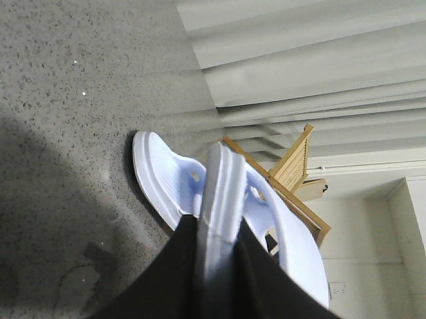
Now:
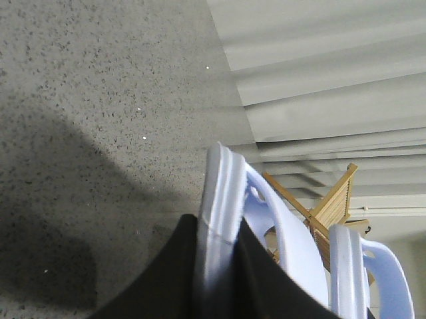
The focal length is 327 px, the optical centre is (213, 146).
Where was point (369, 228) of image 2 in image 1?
[326, 186]
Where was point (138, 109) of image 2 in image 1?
[76, 63]
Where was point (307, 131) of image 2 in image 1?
[266, 93]
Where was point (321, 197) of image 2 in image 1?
[280, 158]
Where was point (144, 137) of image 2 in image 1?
[85, 93]
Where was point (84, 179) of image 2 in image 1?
[12, 132]
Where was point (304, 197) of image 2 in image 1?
[265, 160]
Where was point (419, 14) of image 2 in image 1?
out of view
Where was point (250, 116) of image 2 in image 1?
[209, 80]
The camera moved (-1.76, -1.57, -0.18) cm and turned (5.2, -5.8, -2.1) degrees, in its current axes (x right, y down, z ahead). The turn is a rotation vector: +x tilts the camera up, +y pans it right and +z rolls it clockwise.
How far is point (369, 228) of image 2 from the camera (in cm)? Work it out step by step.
In image 1: (326, 186)
Lens distortion: small
With the camera's turn undone = (326, 186) rotated by (-5.2, 5.8, 2.1) degrees = (365, 224)
Disparity in x = 365 − 369 = -4 px, too small to triangulate
Estimated depth ≈ 156.8 cm
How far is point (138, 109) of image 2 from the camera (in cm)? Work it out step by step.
In image 1: (76, 63)
Lens distortion: small
With the camera's turn undone = (76, 63) rotated by (-5.2, 5.8, 2.1) degrees = (118, 92)
Disparity in x = 118 − 138 = -20 px
Pixels from centre = 118 − 213 = -95 px
Depth = (focal length × move right − pixels from centre × move ahead) / disparity = (327 × (-1.76) − (-95) × (-0.18)) / (-20) = (-575.52 − 17.1) / (-20) = -592.62 / (-20) = 29.6 cm
